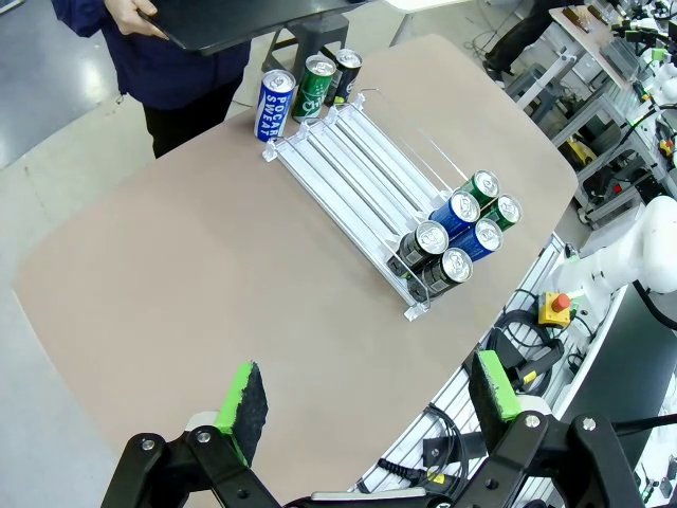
Camera distance of point (91, 73)? 157.5 centimetres or so.
camera to point (630, 391) distance pls Point (630, 391) sits about 81.0 centimetres away.
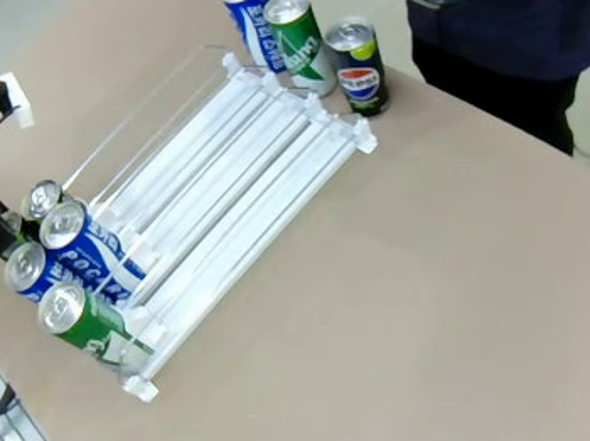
Camera distance of point (292, 260)? 64.2 centimetres or so.
camera to point (575, 127) distance pls Point (575, 127) sits about 163.2 centimetres away.
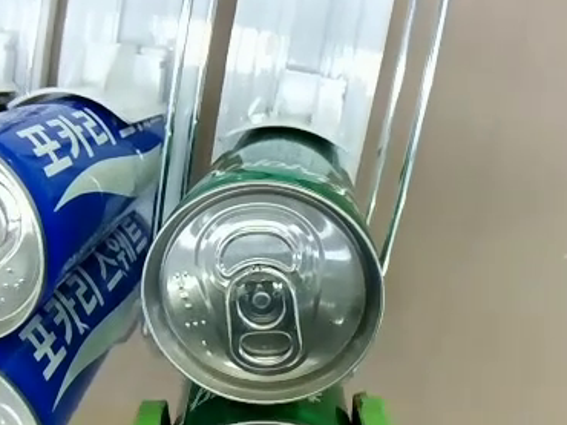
Camera distance of point (547, 385)? 28.1 centimetres or so.
camera to point (564, 187) distance pls Point (564, 187) sits about 24.8 centimetres away.
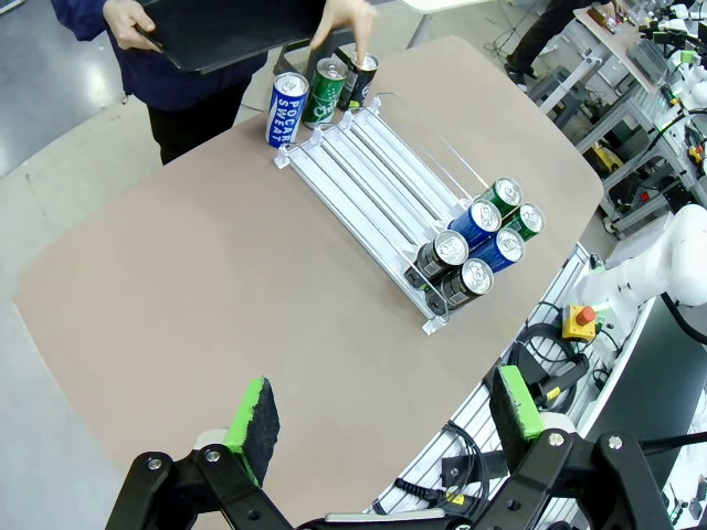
Camera distance of point (610, 392)? 78.6 centimetres or so.
camera to point (628, 337) distance pls Point (628, 337) sits about 91.3 centimetres away.
